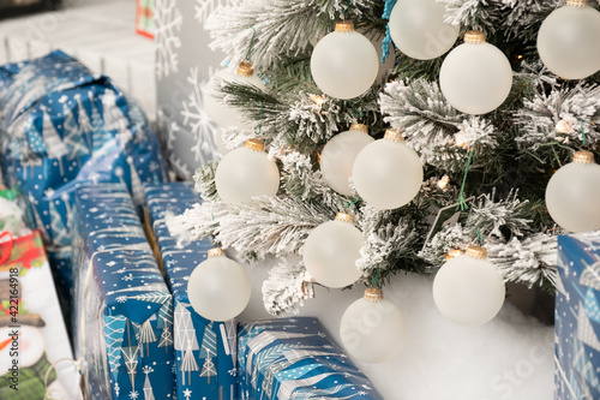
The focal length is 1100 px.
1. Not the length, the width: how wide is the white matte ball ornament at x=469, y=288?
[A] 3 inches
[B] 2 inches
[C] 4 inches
A
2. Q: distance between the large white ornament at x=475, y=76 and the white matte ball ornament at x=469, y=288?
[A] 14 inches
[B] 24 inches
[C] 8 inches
C
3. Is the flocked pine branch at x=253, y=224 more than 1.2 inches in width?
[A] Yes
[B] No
A
